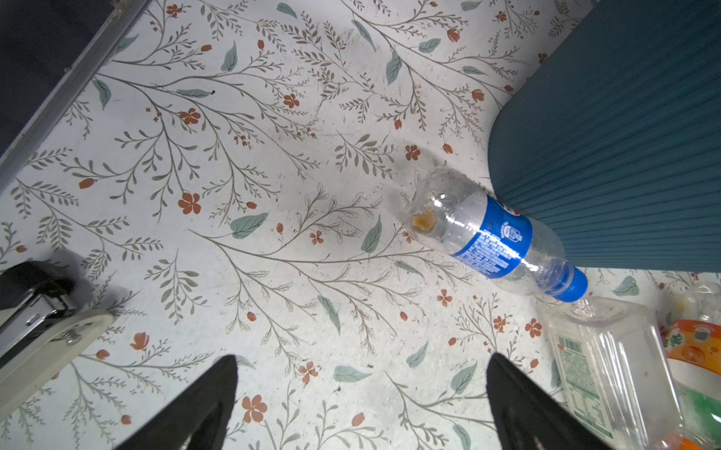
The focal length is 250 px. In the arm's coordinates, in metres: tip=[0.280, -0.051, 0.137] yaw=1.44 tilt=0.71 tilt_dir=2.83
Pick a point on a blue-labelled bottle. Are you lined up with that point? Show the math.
Blue-labelled bottle: pixel (487, 233)
Spot straight below the gripper: (335, 324)
Error right in the picture ~ 0.107 m
Error up in the picture ~ 0.066 m
Picture right, in the arm's axes = (cos(yaw), sin(yaw)) = (cos(1.44), sin(1.44)) = (0.130, 0.991)
Picture up, in the arm's axes = (-sin(yaw), cos(yaw)) = (-0.991, 0.130)
Move = error right * picture right + error up * picture up = 0.107 * (0.130, 0.991) + 0.066 * (-0.991, 0.130) = (-0.051, 0.115) m
Target = tip + move = (0.280, -0.051) + (-0.051, 0.115) = (0.229, 0.064) m
Length of the move = sqrt((-0.051)**2 + 0.115**2) = 0.126 m
Lined up (within 0.02 m)? 0.126 >= 0.02, so no
